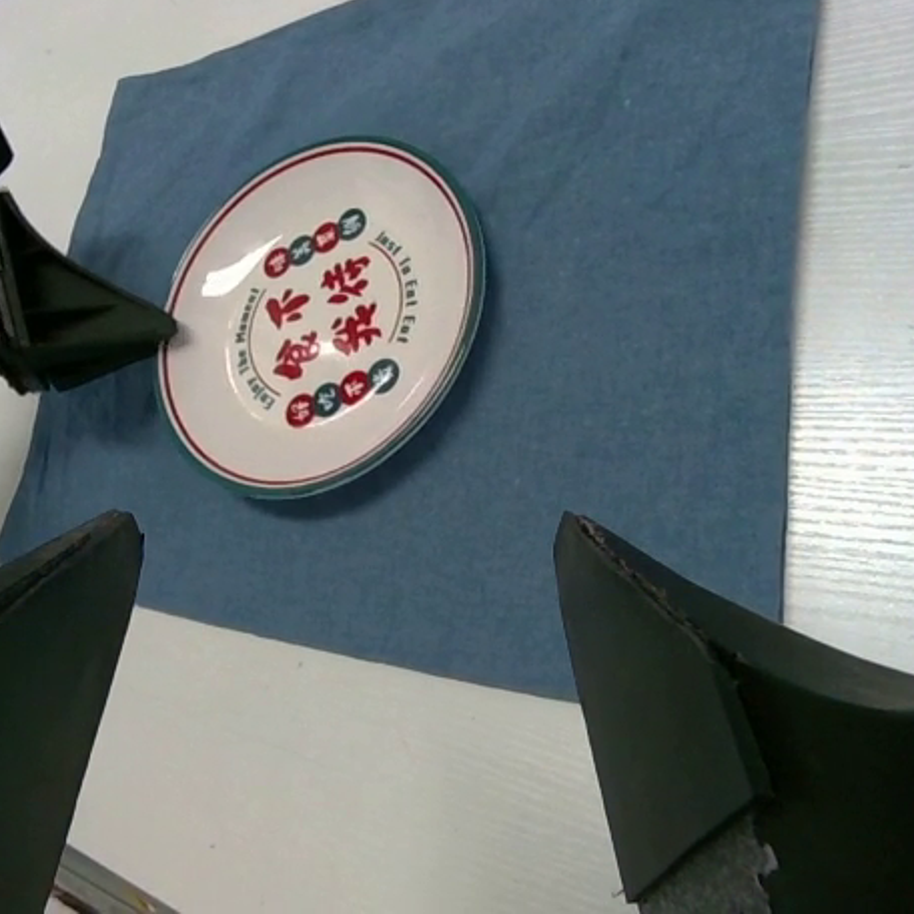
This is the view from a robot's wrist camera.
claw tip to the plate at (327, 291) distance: 29.5 centimetres
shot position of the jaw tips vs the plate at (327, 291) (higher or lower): lower
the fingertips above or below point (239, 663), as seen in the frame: above
